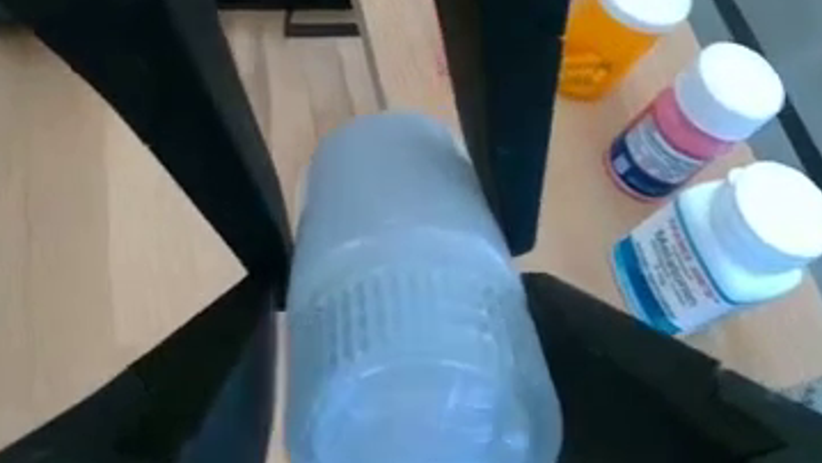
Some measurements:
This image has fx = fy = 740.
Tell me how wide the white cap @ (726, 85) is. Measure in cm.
~3.8 centimeters

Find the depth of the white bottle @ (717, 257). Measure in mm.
~273 millimeters

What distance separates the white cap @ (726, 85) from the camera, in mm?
~296 millimeters

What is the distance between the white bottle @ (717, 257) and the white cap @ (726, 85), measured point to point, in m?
~0.073 meters

